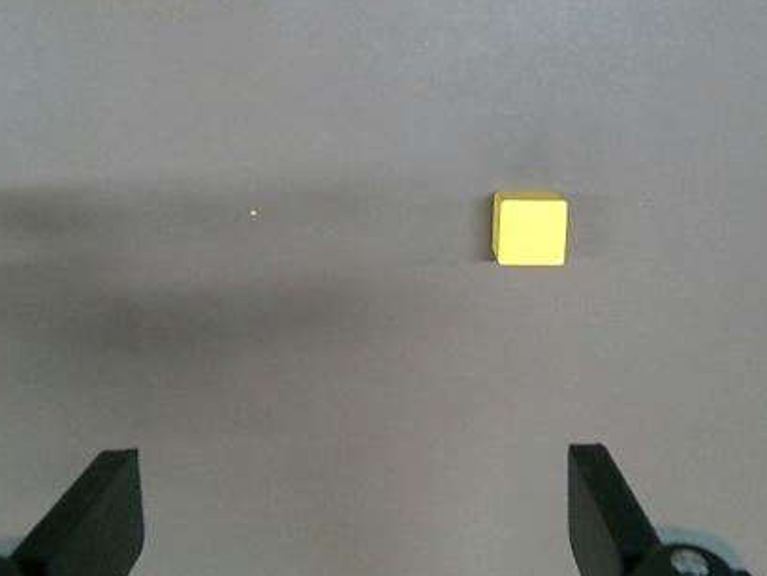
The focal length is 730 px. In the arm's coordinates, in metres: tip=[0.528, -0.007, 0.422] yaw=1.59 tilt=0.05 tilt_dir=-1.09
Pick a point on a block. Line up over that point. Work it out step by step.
Block: pixel (531, 219)
Going straight down, the gripper lands at: (410, 194)
Offset right in the image ≈ 0.091 m
Offset up in the image ≈ -0.014 m
Image right, in the arm's axes = (cos(yaw), sin(yaw)) = (cos(1.59), sin(1.59)) = (-0.019, 1.000)
Image up, in the arm's axes = (-sin(yaw), cos(yaw)) = (-1.000, -0.019)
Move = offset right × image right + offset up × image up = 0.091 × (-0.019, 1.000) + (-0.014) × (-1.000, -0.019) = (0.012, 0.091) m
Goal = tip + move = (0.528, -0.007) + (0.012, 0.091) = (0.540, 0.084) m
Distance to move = √(0.012² + 0.091²) = 0.092 m
Lined up already (within 0.02 m)? 0.092 ≥ 0.02, so no
